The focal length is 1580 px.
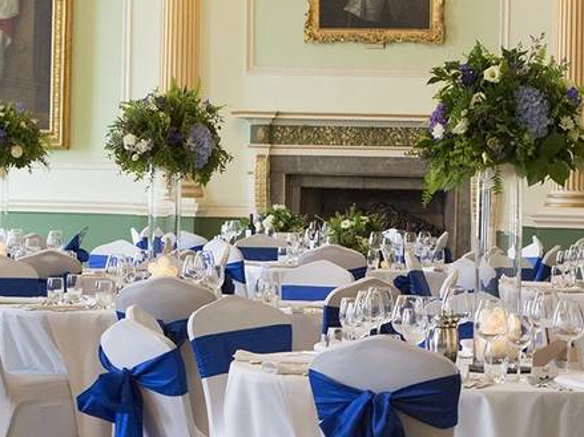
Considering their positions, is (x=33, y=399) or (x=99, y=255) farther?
(x=99, y=255)

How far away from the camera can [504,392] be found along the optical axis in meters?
4.72

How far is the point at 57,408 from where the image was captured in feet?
23.1

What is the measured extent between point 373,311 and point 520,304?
2.15 feet

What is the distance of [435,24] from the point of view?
45.8 ft

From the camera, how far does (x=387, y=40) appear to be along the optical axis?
14033mm

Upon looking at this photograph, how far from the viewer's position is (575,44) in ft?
44.9

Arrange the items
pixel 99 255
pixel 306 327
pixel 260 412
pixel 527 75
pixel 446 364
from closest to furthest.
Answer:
pixel 446 364
pixel 260 412
pixel 527 75
pixel 306 327
pixel 99 255

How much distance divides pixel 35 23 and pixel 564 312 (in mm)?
10024

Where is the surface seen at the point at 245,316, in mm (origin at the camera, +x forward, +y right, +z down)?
(6098, -179, 379)

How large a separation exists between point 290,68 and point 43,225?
8.88 ft

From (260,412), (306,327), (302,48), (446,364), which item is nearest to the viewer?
(446,364)

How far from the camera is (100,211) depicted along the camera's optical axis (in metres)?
14.5

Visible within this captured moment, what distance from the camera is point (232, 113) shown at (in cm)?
1421

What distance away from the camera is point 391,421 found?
4.18 meters

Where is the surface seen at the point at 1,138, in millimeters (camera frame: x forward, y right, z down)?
(11019, -2005, -551)

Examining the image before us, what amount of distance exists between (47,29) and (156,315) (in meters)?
8.14

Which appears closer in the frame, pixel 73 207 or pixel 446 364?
pixel 446 364

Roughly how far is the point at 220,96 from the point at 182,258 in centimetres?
586

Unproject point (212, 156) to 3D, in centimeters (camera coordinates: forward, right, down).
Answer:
(932, -47, -37)

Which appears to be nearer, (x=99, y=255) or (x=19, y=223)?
(x=99, y=255)

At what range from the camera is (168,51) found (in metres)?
14.2

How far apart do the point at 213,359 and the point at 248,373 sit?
1079 mm
